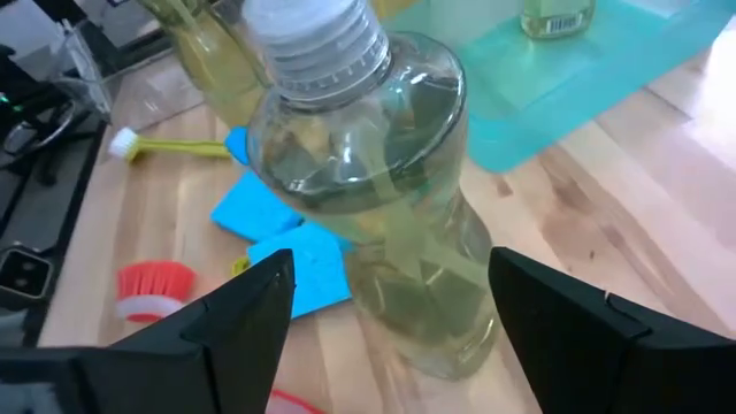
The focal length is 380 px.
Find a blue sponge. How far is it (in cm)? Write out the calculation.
Pixel: (323, 291)
Edges: (286, 232), (317, 308)
Size in the image = √((317 - 286)² + (308 - 232)²) = 82 px
Physical size ≈ 6.5 cm
Distance from the camera = focal length × physical size / size in the image = 380 × 6.5 / 82 = 30.1 cm
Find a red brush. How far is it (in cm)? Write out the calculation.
Pixel: (156, 281)
Edges: (117, 291), (191, 291)
Size in the image = 191 - 117 = 74 px
Physical size ≈ 5.9 cm
Distance from the camera = focal length × physical size / size in the image = 380 × 5.9 / 74 = 30.3 cm
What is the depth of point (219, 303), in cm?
7.1
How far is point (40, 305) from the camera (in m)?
0.36
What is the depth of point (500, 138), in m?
0.27
